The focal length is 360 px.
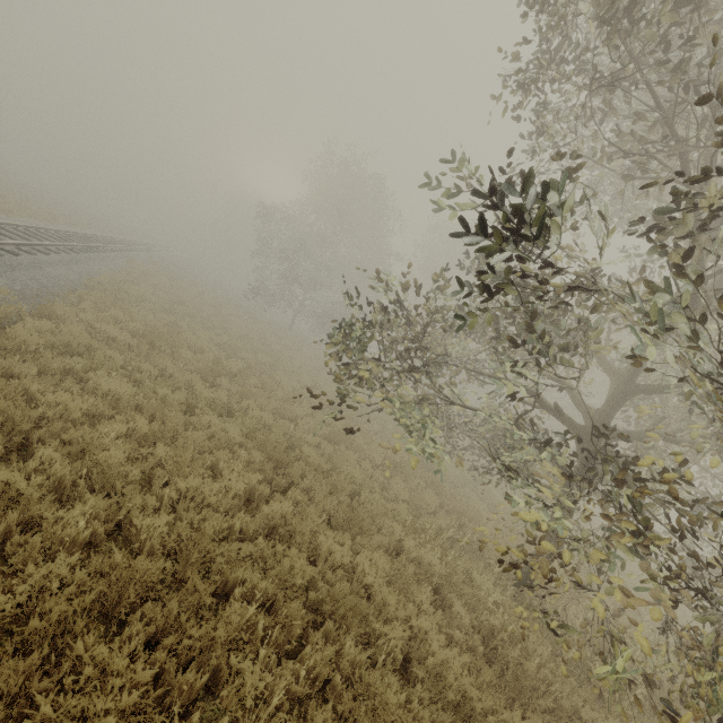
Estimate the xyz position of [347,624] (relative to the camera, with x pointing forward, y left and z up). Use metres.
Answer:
(4.62, 0.18, -3.35)

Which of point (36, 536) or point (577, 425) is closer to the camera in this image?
point (36, 536)

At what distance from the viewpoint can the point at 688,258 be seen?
3.27m

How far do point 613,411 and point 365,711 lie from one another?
7.89 meters

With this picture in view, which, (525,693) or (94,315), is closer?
(525,693)

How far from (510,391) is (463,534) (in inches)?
240

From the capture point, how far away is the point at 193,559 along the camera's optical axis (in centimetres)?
425

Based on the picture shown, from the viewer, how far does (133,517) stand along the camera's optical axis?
14.9 feet

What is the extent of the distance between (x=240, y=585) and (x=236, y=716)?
145cm

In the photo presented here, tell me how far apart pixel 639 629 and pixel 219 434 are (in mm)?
7557

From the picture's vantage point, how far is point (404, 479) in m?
12.0

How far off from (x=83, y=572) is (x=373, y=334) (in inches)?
225

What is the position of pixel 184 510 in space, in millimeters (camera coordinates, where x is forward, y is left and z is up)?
(5566, 2722, -2287)

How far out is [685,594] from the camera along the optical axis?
4.06m

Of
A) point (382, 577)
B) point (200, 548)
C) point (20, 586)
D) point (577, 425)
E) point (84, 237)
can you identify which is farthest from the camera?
point (84, 237)

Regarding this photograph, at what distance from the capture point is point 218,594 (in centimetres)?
464

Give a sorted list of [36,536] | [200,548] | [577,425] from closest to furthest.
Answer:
[36,536] → [200,548] → [577,425]

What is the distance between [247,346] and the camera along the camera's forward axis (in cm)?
1841

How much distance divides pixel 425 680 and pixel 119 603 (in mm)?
3832

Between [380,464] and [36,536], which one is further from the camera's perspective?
[380,464]

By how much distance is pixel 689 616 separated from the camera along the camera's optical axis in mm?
13531

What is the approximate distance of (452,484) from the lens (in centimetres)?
1381

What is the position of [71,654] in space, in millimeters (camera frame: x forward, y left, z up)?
(2816, 2258, -2284)
